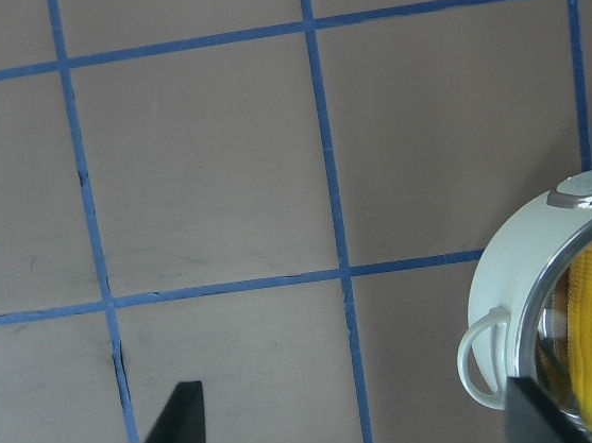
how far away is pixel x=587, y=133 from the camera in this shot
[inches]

17.7 inches

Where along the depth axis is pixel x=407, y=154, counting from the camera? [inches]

18.2 inches

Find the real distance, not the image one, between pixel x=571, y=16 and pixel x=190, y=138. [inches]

14.7 inches

